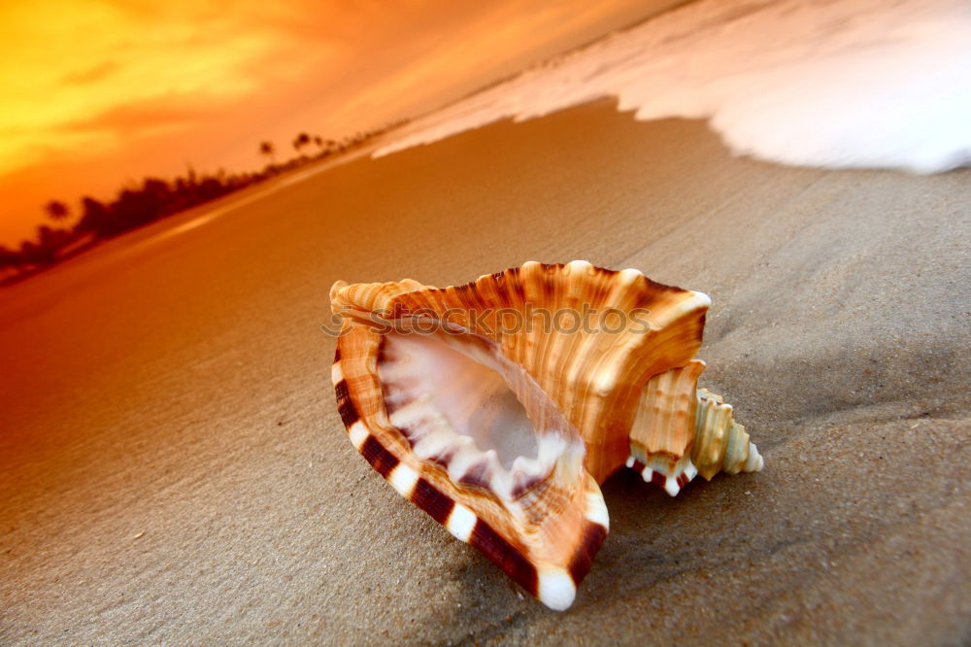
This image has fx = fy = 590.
The estimated depth of point (x=613, y=320) from the camera is 18 centimeters.
The distance from the camera to the seashell comes out to 21 centimeters.
The image puts point (x=470, y=462) at a depth of 20 centimeters.
